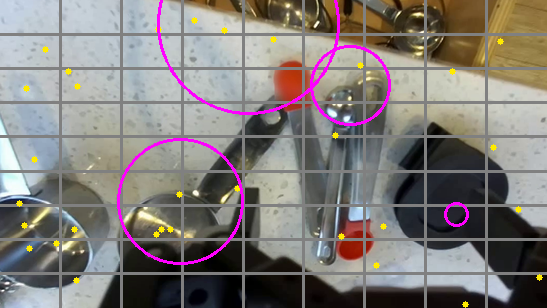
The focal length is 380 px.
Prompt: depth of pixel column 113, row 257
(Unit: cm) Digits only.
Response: 26.6

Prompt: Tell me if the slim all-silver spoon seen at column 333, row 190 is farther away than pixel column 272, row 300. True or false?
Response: true

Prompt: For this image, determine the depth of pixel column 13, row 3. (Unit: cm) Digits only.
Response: 20.5

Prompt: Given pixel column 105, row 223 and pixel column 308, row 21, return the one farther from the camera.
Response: pixel column 308, row 21

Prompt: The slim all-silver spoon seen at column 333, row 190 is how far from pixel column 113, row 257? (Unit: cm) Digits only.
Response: 15.8

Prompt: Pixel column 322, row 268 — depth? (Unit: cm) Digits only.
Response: 25.8

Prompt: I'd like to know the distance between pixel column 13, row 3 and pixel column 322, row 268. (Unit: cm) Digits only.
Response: 23.5

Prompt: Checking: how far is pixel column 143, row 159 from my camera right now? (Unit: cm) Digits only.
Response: 23.6

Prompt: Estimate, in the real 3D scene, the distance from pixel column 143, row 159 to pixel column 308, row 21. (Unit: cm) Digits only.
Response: 18.4

